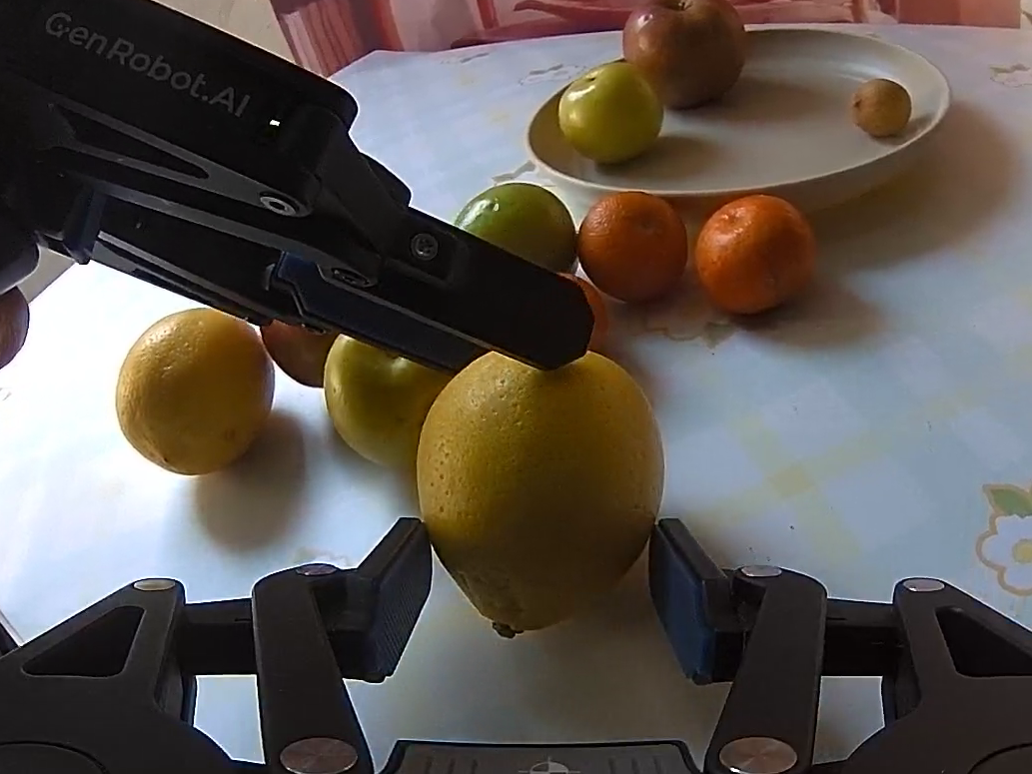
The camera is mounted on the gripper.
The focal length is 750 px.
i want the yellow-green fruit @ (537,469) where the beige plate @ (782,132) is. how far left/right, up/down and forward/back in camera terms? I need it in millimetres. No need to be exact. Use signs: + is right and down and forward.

+112, -125, +193

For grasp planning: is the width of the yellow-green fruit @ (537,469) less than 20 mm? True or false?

false

